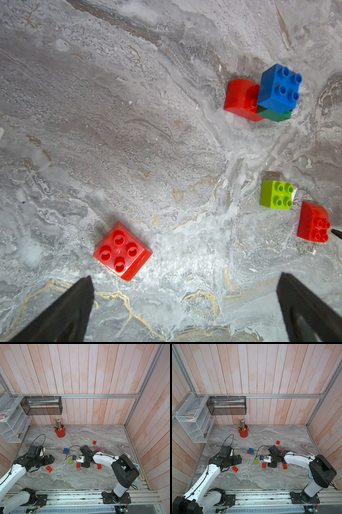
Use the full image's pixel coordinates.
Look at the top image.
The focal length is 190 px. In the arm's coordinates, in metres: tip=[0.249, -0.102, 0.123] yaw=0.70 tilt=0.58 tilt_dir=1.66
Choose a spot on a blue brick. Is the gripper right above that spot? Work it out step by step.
Blue brick: pixel (279, 89)
Going straight down, the gripper lands at: (148, 226)
Gap right in the picture ≈ 0.107 m
Gap up in the picture ≈ 0.121 m
Picture right, in the arm's axes = (cos(yaw), sin(yaw)) = (cos(0.70), sin(0.70)) = (0.765, 0.644)
Picture up, in the arm's axes = (-sin(yaw), cos(yaw)) = (-0.644, 0.765)
Move = gap right × picture right + gap up × picture up = 0.107 × (0.765, 0.644) + 0.121 × (-0.644, 0.765) = (0.004, 0.161) m
Target = tip + move = (0.249, -0.102) + (0.004, 0.161) = (0.253, 0.059) m
Length of the move = √(0.004² + 0.161²) = 0.161 m
Lined up (within 0.02 m)? 0.161 ≥ 0.02, so no
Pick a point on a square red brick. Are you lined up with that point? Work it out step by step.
Square red brick: pixel (123, 250)
Going straight down, the gripper lands at: (148, 226)
Gap right in the picture ≈ -0.025 m
Gap up in the picture ≈ -0.013 m
Picture right, in the arm's axes = (cos(yaw), sin(yaw)) = (cos(0.70), sin(0.70)) = (0.765, 0.644)
Picture up, in the arm's axes = (-sin(yaw), cos(yaw)) = (-0.644, 0.765)
Move = gap right × picture right + gap up × picture up = -0.025 × (0.765, 0.644) + (-0.013) × (-0.644, 0.765) = (-0.011, -0.026) m
Target = tip + move = (0.249, -0.102) + (-0.011, -0.026) = (0.238, -0.128) m
Length of the move = √((-0.011)² + (-0.026)²) = 0.028 m
Lined up (within 0.02 m)? 0.028 ≥ 0.02, so no
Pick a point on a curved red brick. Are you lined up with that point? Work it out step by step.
Curved red brick: pixel (240, 99)
Going straight down, the gripper lands at: (148, 226)
Gap right in the picture ≈ 0.096 m
Gap up in the picture ≈ 0.127 m
Picture right, in the arm's axes = (cos(yaw), sin(yaw)) = (cos(0.70), sin(0.70)) = (0.765, 0.644)
Picture up, in the arm's axes = (-sin(yaw), cos(yaw)) = (-0.644, 0.765)
Move = gap right × picture right + gap up × picture up = 0.096 × (0.765, 0.644) + 0.127 × (-0.644, 0.765) = (-0.008, 0.159) m
Target = tip + move = (0.249, -0.102) + (-0.008, 0.159) = (0.241, 0.057) m
Length of the move = √((-0.008)² + 0.159²) = 0.159 m
Lined up (within 0.02 m)? 0.159 ≥ 0.02, so no
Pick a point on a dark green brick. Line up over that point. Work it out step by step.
Dark green brick: pixel (274, 115)
Going straight down, the gripper lands at: (148, 226)
Gap right in the picture ≈ 0.132 m
Gap up in the picture ≈ 0.110 m
Picture right, in the arm's axes = (cos(yaw), sin(yaw)) = (cos(0.70), sin(0.70)) = (0.765, 0.644)
Picture up, in the arm's axes = (-sin(yaw), cos(yaw)) = (-0.644, 0.765)
Move = gap right × picture right + gap up × picture up = 0.132 × (0.765, 0.644) + 0.110 × (-0.644, 0.765) = (0.030, 0.169) m
Target = tip + move = (0.249, -0.102) + (0.030, 0.169) = (0.279, 0.067) m
Length of the move = √(0.030² + 0.169²) = 0.172 m
Lined up before the move (within 0.02 m)? 0.172 ≥ 0.02, so no
